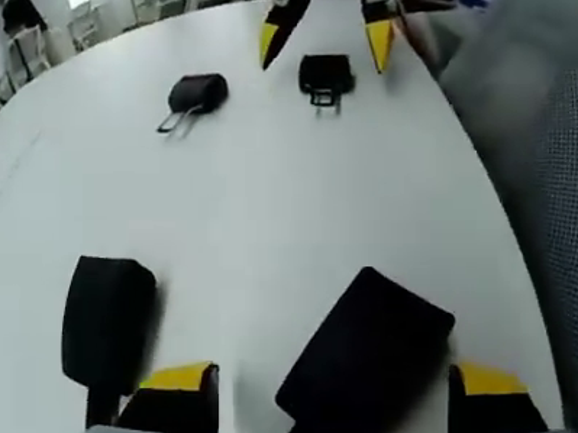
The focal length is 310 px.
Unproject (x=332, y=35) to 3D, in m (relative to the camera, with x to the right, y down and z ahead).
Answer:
(0.054, -0.256, 0.375)

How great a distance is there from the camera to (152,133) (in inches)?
10.75

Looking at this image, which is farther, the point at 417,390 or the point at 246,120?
the point at 246,120

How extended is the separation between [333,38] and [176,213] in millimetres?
322

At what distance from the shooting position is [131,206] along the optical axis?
0.217m

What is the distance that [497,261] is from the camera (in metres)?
0.150

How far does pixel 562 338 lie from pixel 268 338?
0.174 metres

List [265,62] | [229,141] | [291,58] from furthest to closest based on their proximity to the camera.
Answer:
[291,58]
[265,62]
[229,141]

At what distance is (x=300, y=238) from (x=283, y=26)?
217mm

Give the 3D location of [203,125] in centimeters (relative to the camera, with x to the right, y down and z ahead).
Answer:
(-8.0, -8.3, 26.7)

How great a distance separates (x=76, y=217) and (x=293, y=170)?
193 mm

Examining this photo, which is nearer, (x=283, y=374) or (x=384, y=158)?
(x=283, y=374)

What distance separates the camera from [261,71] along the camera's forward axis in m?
0.320

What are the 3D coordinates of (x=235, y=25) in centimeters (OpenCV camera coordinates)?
(-10.6, -33.9, 46.6)

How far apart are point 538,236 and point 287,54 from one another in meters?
0.335

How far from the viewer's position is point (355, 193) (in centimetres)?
19.5

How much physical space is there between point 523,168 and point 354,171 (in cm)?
13.2

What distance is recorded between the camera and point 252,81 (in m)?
0.307

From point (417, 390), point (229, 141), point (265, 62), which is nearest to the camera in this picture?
point (417, 390)

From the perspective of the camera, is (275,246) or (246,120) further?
(246,120)

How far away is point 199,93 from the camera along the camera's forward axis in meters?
0.263

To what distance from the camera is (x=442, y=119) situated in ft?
0.769

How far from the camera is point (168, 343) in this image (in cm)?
14.9
